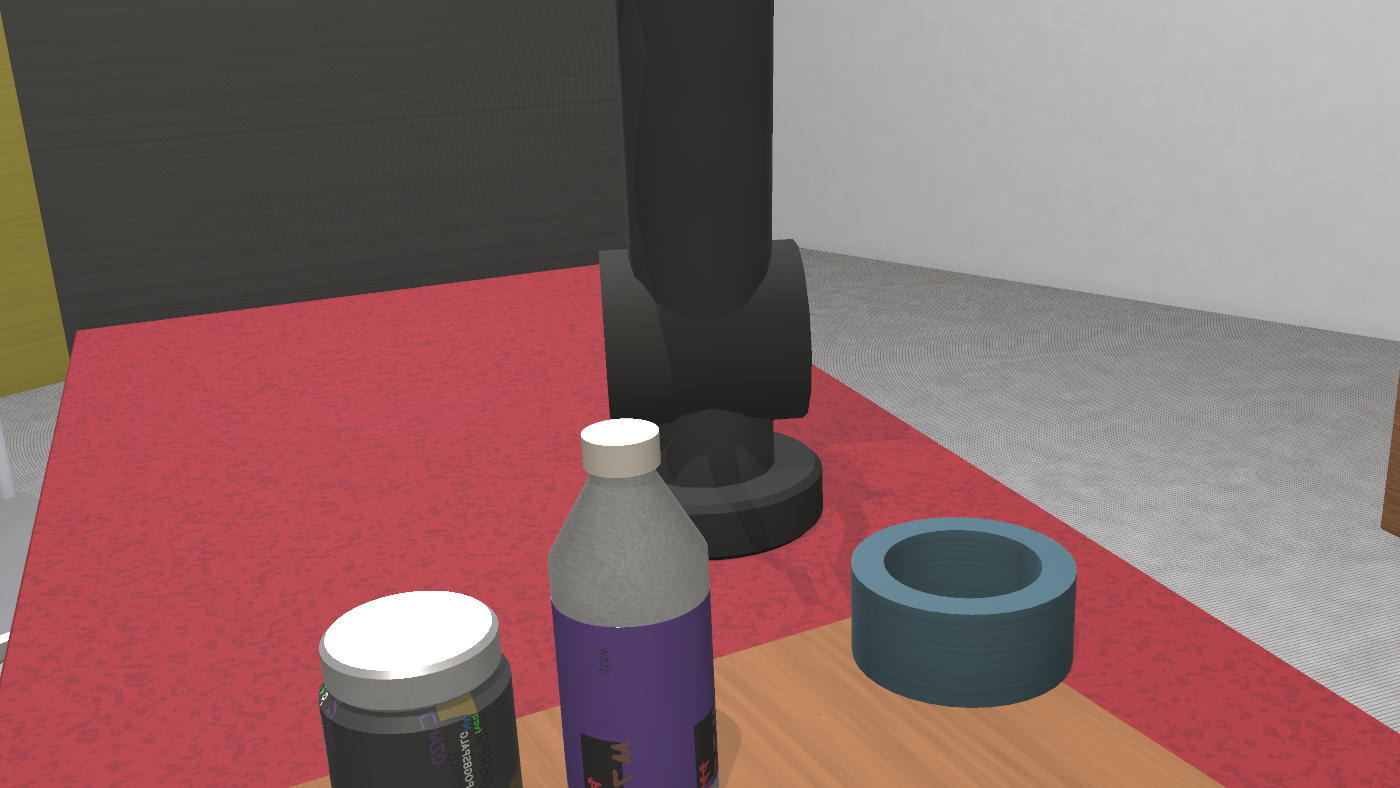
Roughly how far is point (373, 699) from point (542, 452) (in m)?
0.55

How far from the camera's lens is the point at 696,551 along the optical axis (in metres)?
0.53

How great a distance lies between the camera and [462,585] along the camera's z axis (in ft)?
2.57

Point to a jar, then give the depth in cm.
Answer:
[418, 696], 43.2 cm

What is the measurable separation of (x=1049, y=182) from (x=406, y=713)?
4020mm

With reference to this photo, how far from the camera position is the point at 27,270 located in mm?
3691

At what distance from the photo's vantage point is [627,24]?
69.5 cm

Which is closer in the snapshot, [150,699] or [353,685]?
[353,685]

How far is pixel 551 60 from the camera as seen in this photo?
1442 mm

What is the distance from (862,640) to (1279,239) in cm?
349.0

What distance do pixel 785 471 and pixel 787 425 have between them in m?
0.18

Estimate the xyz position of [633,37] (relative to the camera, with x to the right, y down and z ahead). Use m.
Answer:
(-0.033, -0.179, 0.695)

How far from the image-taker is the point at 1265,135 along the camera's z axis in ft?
12.21

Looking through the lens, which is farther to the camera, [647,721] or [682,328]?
[682,328]

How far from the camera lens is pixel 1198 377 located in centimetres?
341.8

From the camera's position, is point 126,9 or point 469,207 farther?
point 469,207

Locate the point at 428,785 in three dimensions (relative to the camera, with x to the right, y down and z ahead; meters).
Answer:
(-0.086, 0.125, 0.440)

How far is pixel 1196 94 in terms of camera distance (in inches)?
150.56
